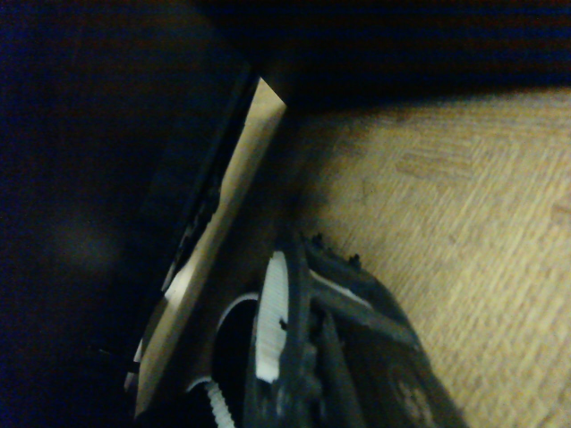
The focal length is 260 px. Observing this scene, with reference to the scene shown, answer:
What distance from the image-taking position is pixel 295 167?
0.184m

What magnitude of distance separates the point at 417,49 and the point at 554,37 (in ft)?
0.129

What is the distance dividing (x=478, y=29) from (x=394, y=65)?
1.45 inches

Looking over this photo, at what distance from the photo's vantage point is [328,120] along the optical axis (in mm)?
171

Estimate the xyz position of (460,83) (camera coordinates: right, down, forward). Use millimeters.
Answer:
(63, -47, 96)

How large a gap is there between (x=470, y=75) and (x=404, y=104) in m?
0.030

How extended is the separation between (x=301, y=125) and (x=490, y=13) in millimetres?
143

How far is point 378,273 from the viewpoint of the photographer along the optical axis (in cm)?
10.0

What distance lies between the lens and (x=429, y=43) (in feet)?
0.294

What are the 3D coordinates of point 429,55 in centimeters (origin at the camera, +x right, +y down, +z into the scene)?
(5.1, -5.7, 9.4)

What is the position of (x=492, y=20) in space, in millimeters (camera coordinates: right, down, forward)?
(56, -53, 70)

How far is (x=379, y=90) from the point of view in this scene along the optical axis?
0.131 m

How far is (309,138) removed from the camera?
0.604ft

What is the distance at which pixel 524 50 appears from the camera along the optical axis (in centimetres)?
7.2

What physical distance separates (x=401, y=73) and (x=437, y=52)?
0.021 metres

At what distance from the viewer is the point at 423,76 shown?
0.105m

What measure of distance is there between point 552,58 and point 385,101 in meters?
0.066

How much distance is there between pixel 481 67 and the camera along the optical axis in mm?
85
